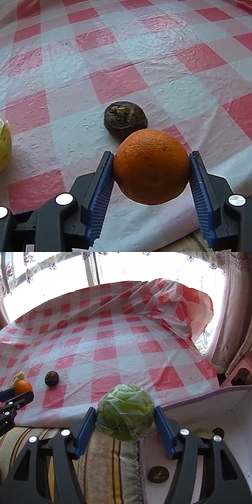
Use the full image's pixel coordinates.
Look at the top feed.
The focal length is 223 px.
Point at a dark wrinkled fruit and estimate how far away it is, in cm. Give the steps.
Location: (126, 119)
Edge pixels: (106, 128), (141, 108)
Size in the image = sqrt((141 - 106)**2 + (128 - 108)**2) = 40 px
Real size ~ 3.7 cm
Depth = focal length * real size / size in the image = 223 * 3.7 / 40 = 20.6 cm
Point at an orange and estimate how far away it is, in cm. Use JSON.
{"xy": [151, 166], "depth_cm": 10.2}
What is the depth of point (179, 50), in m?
0.300
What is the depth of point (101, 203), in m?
0.085
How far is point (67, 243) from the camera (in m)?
0.058
